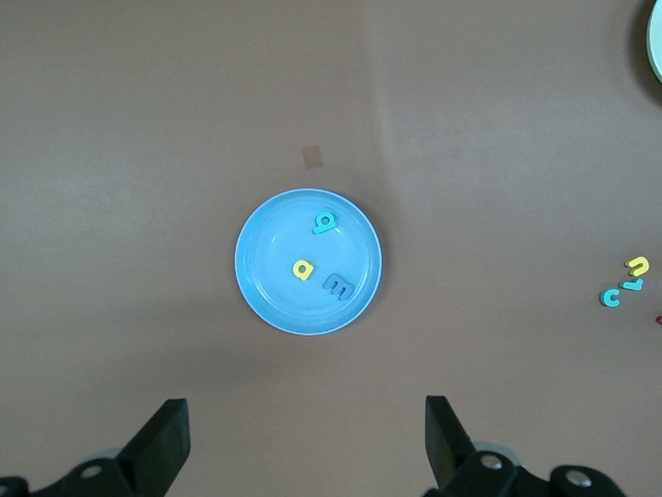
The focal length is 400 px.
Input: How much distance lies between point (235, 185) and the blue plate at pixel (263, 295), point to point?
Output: 6.2 inches
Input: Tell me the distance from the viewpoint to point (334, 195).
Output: 20.8 inches
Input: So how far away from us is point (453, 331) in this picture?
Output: 22.3 inches
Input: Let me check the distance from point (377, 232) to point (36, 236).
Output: 19.0 inches
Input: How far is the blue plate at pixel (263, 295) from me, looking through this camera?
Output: 21.9 inches
